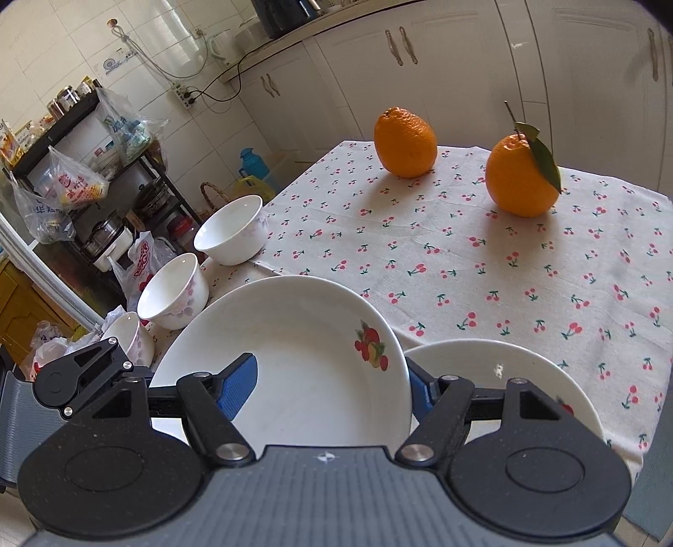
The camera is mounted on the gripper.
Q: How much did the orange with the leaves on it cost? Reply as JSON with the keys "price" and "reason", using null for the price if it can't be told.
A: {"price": null, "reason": "The photo doesn't show what the orange cost."}
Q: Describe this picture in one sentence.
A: A black and grey gripper with blue pads holds a white plate with a fruit design over a table where there are two oranges, another plate and some white bowls, with cabinets and a cluttered rack behind.
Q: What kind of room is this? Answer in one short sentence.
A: It looks like a kitchen.
Q: For this image, is the spot at (x=332, y=234) less than 6 in away from the camera? Write 1 for yes and 0 for no.
A: 0
Q: What's the camera's distance to the plate @ (x=303, y=362)?
A: approximately 6.7 in
